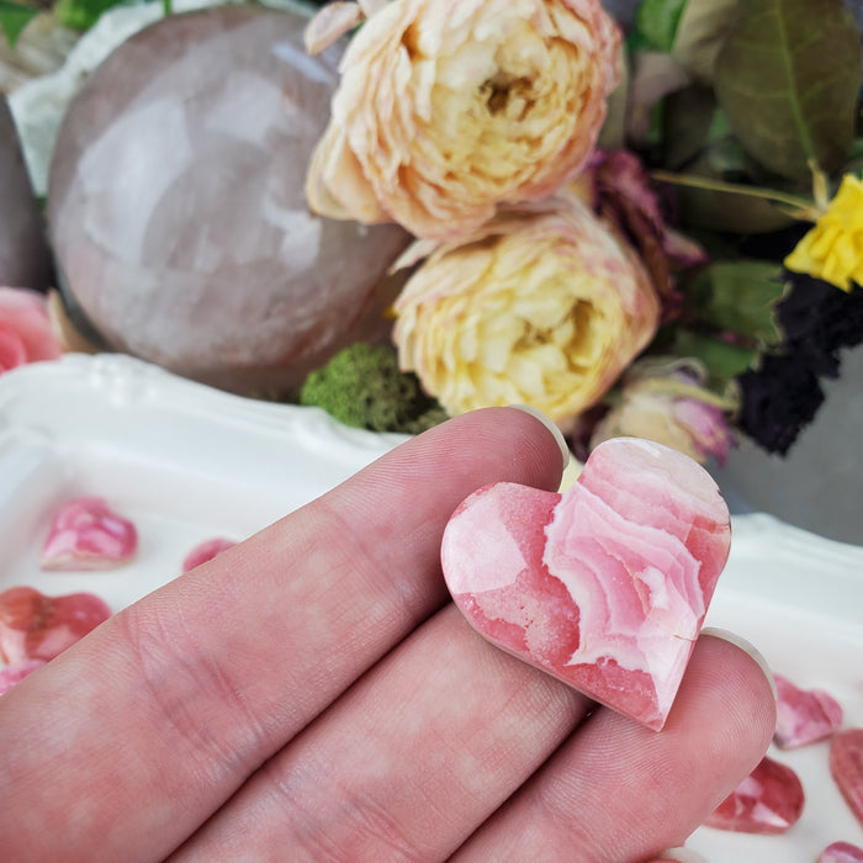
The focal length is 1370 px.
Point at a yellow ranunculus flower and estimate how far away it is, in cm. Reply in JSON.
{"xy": [528, 313], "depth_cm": 31.5}
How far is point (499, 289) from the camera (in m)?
0.313
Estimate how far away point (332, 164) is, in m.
0.300
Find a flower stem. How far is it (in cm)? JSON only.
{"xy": [751, 191], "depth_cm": 32.8}
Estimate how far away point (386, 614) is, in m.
0.276
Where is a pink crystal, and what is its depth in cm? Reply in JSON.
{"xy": [211, 204], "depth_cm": 34.0}
